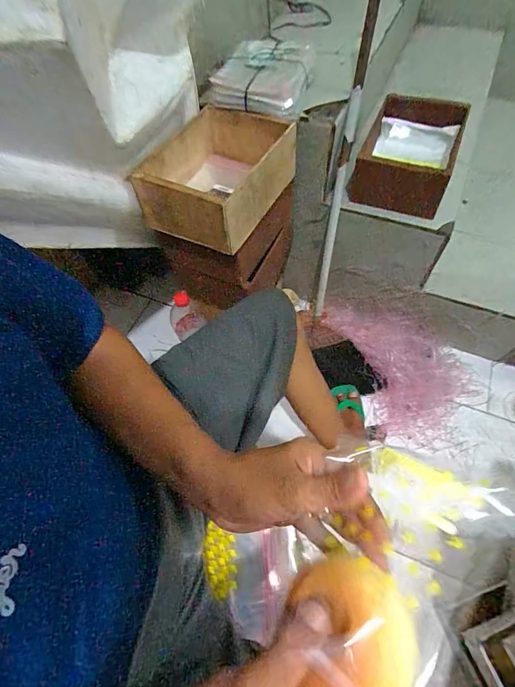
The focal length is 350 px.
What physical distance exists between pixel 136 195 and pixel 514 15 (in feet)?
4.550

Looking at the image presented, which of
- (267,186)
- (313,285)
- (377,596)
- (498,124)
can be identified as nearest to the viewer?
(377,596)

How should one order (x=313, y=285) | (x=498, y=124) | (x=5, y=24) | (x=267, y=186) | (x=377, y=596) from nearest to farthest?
(x=377, y=596)
(x=5, y=24)
(x=267, y=186)
(x=313, y=285)
(x=498, y=124)

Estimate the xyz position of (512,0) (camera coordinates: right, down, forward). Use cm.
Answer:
(79.2, -106.4, 109.5)

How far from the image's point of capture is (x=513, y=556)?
2.376ft

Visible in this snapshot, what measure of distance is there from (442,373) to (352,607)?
886 mm

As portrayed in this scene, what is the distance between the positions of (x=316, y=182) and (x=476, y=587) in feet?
3.048

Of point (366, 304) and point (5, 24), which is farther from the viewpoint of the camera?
point (366, 304)

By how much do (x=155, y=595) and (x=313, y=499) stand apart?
221 mm

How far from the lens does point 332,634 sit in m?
0.211

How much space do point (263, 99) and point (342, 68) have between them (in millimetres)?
176

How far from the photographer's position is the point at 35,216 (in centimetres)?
50.3

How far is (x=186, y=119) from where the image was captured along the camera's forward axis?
27.98 inches

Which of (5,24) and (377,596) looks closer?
(377,596)

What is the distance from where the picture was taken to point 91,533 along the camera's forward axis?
355 mm

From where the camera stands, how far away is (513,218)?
3.277ft

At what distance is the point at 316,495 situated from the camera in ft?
0.858

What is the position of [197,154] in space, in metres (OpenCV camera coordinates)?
(-0.122, -0.381, 0.712)

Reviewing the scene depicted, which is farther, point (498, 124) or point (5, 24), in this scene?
point (498, 124)

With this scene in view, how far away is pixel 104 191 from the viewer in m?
0.573

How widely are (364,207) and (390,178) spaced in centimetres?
7.7

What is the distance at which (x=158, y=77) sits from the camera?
588 mm

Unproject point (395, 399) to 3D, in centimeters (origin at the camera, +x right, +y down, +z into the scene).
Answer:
(36.7, 14.9, 94.0)
